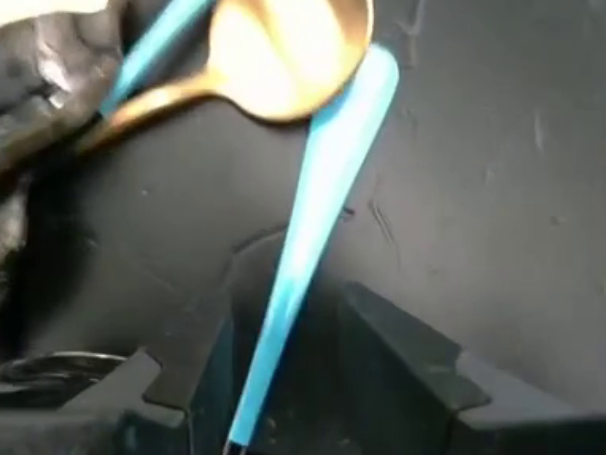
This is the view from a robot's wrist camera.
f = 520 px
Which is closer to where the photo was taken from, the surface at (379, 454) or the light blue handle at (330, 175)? The surface at (379, 454).
